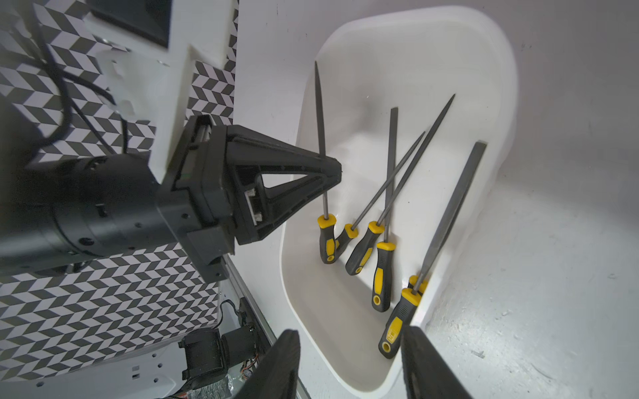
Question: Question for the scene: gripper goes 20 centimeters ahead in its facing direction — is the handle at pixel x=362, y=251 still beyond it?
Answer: No

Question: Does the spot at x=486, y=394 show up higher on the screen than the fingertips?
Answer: No.

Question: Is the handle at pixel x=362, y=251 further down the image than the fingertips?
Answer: No.

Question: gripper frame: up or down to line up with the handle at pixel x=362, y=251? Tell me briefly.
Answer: It's down.

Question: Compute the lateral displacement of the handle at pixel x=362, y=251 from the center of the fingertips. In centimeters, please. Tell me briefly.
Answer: 3.6 centimeters to the right.

